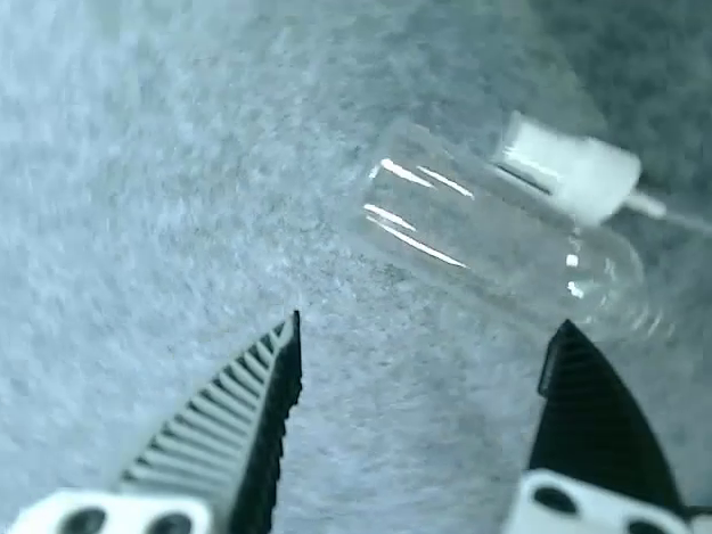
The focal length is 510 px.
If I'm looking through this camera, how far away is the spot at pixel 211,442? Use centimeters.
8.9

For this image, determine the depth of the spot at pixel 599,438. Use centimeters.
8.7

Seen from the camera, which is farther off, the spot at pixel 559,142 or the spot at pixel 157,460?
spot at pixel 559,142

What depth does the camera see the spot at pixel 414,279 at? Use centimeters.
19.0

